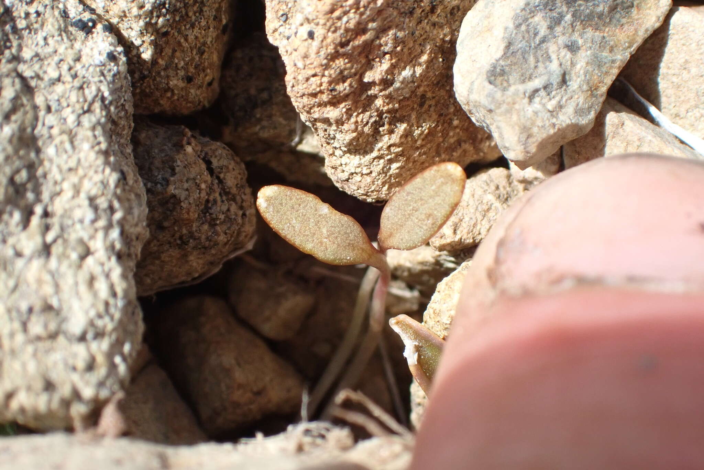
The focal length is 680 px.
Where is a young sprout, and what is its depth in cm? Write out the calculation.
Pixel: (358, 249)
Edge pixels: (308, 405), (436, 165)
Span in the image = √((436 − 308)² + (405 − 165)²) = 272 px
Real span ≈ 1.3 cm
Distance = focal length × real span ÷ span in the image = 680 × 1.3 ÷ 272 = 3.2 cm
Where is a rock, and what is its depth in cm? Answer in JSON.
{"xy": [189, 206], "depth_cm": 3.4}
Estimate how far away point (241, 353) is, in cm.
4.1
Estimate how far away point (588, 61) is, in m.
0.033
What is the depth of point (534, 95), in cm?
3.2
